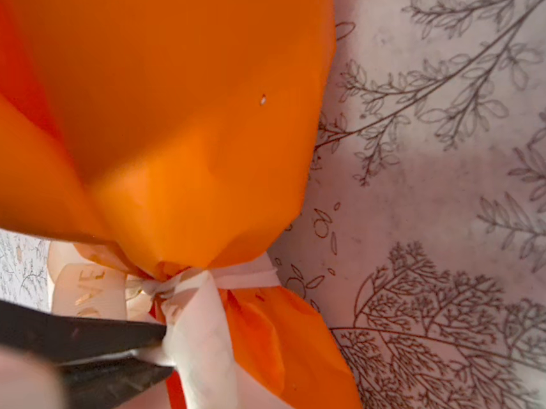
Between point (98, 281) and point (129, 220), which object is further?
point (98, 281)

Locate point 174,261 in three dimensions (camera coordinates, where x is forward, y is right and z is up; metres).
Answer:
(0.110, -0.026, -0.014)

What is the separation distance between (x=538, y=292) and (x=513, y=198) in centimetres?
2.1

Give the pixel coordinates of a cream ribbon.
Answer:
(201, 346)

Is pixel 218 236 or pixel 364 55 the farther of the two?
pixel 364 55

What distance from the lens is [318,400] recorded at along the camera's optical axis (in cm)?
12.9

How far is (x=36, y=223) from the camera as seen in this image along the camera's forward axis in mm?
95

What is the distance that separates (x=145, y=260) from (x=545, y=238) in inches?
3.72

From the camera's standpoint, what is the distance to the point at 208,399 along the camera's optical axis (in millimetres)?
94

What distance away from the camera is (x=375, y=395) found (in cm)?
14.5

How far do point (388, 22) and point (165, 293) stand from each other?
9.4 cm

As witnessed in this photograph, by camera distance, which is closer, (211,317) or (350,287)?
(211,317)

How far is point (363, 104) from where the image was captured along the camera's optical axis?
136mm

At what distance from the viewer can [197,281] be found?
0.108 metres

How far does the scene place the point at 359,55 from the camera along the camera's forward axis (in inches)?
5.28

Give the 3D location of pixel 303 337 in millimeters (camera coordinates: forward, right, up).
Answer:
(139, 8, -40)

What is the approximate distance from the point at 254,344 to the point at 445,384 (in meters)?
0.055

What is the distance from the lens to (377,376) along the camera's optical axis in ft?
0.471
